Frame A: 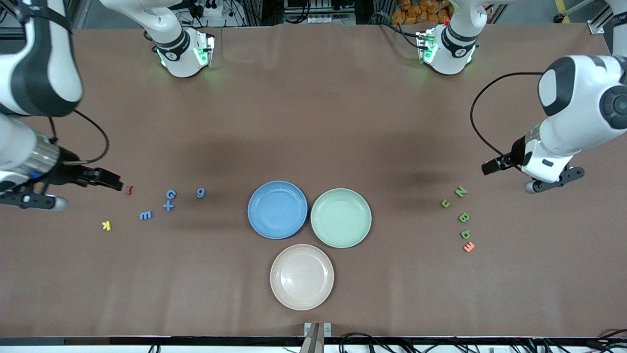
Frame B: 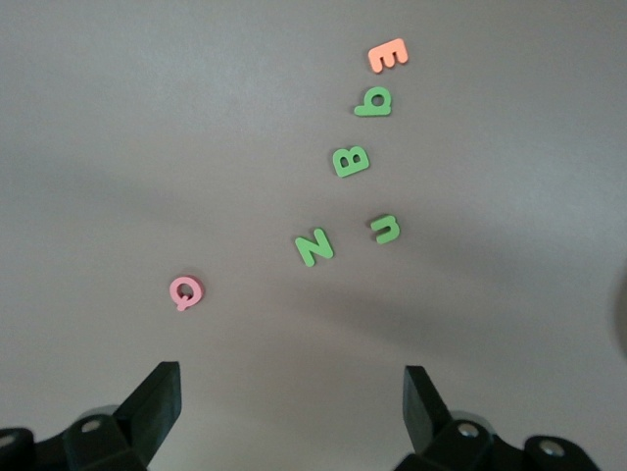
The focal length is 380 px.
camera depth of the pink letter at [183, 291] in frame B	39.7 cm
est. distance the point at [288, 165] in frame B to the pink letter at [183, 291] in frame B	17.1 cm
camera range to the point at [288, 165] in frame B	36.5 cm
